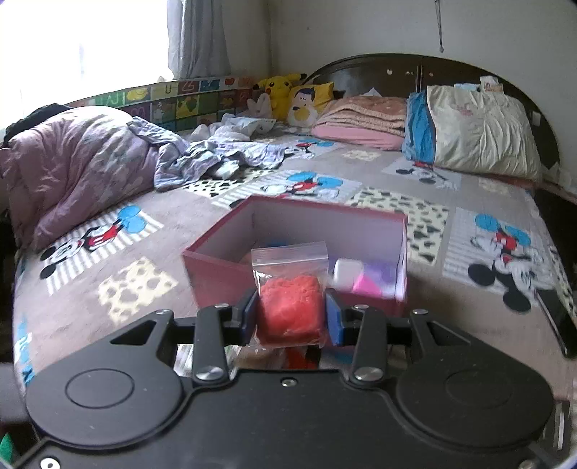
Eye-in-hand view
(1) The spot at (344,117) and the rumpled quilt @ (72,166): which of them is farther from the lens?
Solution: The spot at (344,117), I'd say.
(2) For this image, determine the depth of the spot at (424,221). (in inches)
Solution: Somewhere near 22.7 in.
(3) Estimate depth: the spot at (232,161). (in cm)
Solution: The camera is 90.2 cm from the spot at (232,161).
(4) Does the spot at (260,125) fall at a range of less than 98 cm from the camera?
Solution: No.
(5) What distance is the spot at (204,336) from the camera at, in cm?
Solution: Estimated at 7.2 cm.
